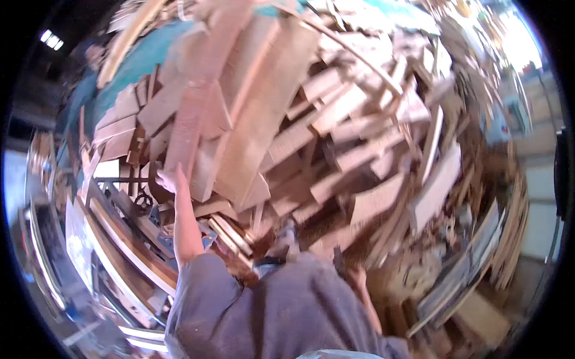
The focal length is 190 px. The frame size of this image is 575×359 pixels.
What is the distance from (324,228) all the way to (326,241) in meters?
0.206

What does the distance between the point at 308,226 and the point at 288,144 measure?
0.689m

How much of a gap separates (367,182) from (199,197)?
106.1 centimetres

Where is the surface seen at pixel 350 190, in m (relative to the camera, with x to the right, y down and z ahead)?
(0.451, 0.123, 1.268)

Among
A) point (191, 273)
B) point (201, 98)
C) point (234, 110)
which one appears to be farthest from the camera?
point (234, 110)

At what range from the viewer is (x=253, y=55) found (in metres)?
0.650

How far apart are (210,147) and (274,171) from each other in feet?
1.951

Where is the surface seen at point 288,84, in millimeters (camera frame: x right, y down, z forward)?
(3, -385, 737)

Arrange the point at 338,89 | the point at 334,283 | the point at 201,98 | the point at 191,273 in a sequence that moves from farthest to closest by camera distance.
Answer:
the point at 338,89, the point at 201,98, the point at 334,283, the point at 191,273

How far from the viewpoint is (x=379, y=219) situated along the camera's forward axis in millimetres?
1275

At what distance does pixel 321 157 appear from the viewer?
120.4 cm

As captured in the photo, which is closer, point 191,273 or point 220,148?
point 191,273

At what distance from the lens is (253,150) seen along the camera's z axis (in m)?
0.801

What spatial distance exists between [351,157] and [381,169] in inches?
11.47

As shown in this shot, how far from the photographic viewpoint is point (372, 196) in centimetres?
101.9

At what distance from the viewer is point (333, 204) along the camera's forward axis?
128.9cm

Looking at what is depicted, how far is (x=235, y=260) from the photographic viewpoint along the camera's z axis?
4.389 feet

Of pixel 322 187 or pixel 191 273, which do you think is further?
pixel 322 187

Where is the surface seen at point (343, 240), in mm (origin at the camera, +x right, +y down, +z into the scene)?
(368, 443, 1113)

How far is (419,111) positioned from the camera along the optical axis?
0.907 m

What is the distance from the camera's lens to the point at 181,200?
47.6cm

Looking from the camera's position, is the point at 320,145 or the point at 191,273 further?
the point at 320,145

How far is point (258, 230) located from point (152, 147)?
0.968 metres
